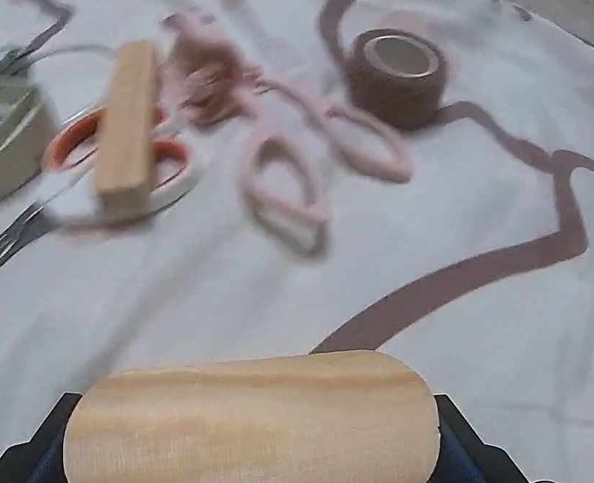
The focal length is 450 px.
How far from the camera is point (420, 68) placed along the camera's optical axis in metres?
0.17

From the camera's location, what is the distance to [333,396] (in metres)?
0.09

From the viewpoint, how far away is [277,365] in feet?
0.33

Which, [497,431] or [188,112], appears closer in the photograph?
[497,431]

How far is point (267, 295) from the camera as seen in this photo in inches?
5.08

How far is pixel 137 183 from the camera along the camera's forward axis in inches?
5.09

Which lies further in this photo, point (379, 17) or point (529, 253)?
point (379, 17)

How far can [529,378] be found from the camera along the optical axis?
0.12 meters

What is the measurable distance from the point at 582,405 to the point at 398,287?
74 mm

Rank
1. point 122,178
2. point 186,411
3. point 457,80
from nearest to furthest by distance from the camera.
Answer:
point 186,411 → point 122,178 → point 457,80

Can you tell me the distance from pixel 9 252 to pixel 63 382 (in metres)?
0.06

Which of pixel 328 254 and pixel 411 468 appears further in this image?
pixel 328 254

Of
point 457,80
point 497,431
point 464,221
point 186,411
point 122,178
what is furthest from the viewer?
point 457,80

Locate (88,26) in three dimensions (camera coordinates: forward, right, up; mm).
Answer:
(218, -117, 128)

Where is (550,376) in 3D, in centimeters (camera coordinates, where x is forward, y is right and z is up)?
(12.0, 8.1, -4.0)

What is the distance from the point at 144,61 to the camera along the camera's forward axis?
0.558 ft

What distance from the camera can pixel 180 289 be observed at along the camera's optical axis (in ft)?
0.42

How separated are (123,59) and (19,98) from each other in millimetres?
48

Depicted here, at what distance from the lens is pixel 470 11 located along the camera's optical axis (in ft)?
0.67

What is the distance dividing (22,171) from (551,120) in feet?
0.77

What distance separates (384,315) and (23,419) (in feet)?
0.35

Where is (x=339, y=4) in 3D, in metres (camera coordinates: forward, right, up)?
(0.211, 0.024, 0.124)

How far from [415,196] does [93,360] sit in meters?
0.12
